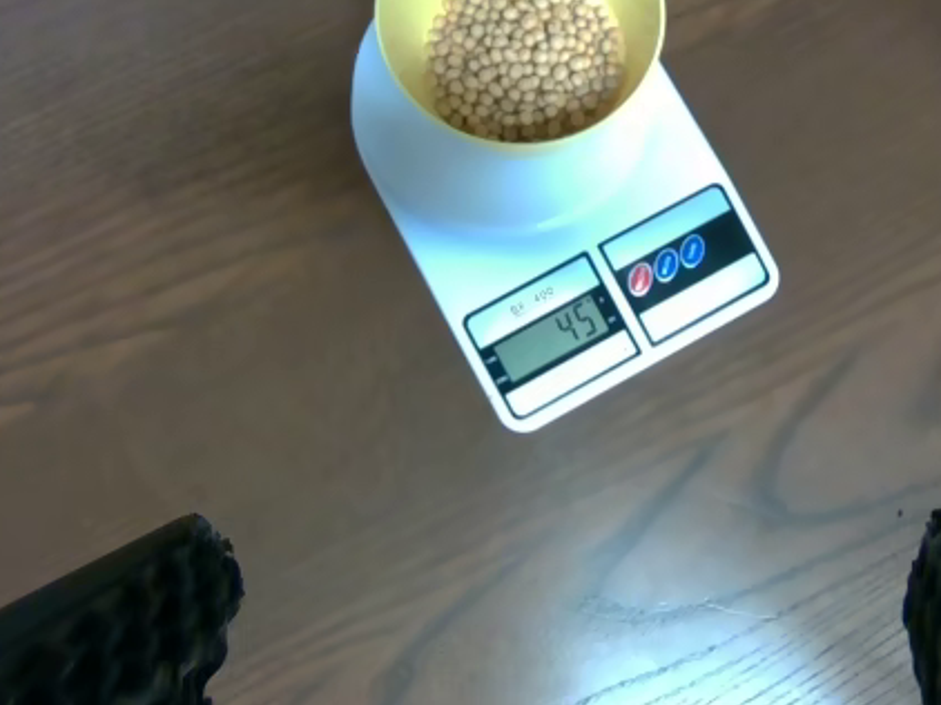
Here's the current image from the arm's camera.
### Align with the flat white digital scale at [696, 324]: left or right?
right

### What's the approach-axis offset to the flat white digital scale at [696, 324] from the fingertips, in metres?
0.24 metres

